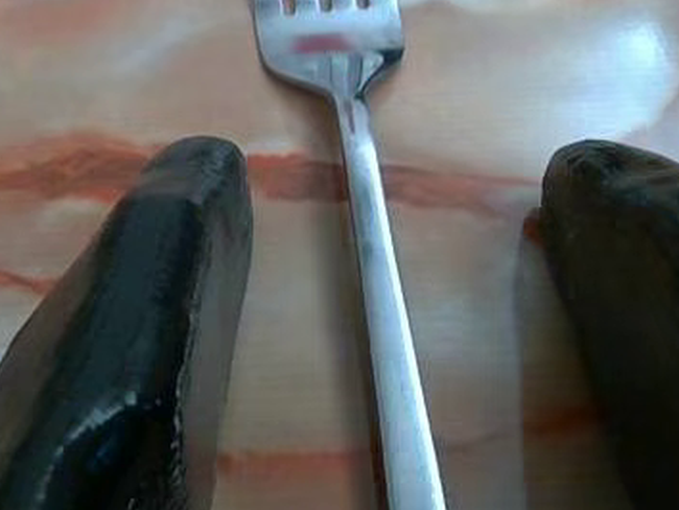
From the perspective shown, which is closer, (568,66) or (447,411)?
(447,411)

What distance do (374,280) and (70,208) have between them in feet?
0.139

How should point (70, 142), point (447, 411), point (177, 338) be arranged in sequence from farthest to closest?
point (70, 142) > point (447, 411) > point (177, 338)

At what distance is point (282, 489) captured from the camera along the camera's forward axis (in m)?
0.084

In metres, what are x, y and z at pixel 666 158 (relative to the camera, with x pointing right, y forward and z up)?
(0.045, 0.110, 0.014)

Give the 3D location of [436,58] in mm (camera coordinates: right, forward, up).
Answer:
(15, 118, 30)

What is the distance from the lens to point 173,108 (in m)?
0.112

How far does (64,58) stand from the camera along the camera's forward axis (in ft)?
0.384

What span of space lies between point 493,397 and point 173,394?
0.137ft

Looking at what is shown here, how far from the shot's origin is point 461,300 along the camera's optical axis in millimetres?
97

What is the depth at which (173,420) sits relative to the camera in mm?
61

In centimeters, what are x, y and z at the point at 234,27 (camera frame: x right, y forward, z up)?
(-1.7, 12.0, 3.6)

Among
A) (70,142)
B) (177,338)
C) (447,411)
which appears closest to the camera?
(177,338)

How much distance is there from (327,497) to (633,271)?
0.040 meters

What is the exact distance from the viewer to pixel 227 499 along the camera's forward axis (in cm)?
8.3

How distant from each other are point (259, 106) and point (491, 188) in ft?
0.116

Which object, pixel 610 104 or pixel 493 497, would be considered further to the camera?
pixel 610 104

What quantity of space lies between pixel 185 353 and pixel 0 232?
0.049 metres

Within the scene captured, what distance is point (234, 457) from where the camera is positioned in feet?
0.280

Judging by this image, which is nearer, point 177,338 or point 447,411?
point 177,338

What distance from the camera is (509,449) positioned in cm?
8.6

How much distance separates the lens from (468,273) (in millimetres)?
99
